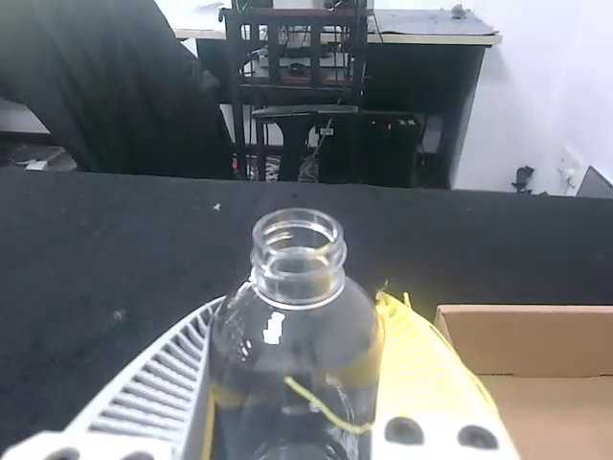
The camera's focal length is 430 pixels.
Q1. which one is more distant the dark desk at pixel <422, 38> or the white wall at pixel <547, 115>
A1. the white wall

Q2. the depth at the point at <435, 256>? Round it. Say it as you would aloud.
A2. fifteen inches

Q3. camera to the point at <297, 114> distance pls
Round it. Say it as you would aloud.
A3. thirty-seven inches

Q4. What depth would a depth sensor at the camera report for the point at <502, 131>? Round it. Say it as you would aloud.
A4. sixty-eight inches

